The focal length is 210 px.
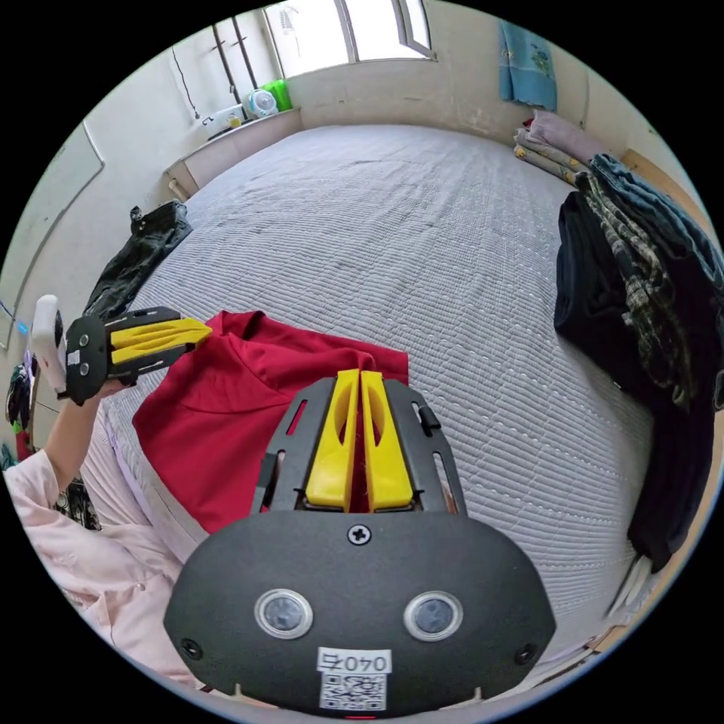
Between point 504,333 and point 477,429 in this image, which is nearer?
point 477,429

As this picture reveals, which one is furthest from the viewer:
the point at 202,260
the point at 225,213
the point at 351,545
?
the point at 225,213

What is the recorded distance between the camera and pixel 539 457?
0.176m

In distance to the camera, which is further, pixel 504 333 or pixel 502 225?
pixel 502 225

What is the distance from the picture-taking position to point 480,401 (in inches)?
8.21

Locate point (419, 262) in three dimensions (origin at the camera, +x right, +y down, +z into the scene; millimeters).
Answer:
(86, -165, 295)

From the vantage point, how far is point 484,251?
29.3 cm

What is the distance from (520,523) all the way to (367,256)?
413 mm

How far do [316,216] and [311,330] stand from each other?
0.312m

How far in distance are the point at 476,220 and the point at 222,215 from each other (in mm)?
719

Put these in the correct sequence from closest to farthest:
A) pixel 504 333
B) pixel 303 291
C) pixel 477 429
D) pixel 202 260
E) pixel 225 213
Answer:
pixel 477 429 → pixel 504 333 → pixel 303 291 → pixel 202 260 → pixel 225 213

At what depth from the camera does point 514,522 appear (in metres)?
0.153

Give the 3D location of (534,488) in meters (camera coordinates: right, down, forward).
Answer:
(0.188, 0.131, 0.164)

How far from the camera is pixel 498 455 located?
7.26 inches

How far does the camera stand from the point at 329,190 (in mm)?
426

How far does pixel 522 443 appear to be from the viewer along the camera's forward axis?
0.184 m

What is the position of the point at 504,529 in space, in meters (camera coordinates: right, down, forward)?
(0.148, 0.167, 0.152)

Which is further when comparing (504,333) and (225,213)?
(225,213)

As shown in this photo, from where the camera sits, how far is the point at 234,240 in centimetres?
38.7

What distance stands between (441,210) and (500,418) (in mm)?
416

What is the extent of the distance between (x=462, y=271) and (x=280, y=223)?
39.1 centimetres

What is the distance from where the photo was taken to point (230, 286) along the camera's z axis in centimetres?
31.8

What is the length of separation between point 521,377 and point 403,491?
0.765 feet
